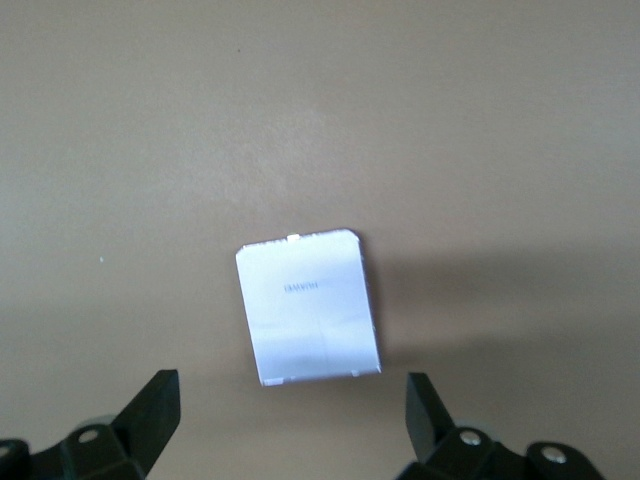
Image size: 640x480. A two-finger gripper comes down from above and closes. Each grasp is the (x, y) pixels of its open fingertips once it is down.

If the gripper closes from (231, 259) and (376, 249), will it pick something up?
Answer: Yes

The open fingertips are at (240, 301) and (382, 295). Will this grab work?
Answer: Yes

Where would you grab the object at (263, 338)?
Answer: [[240, 315], [383, 292]]

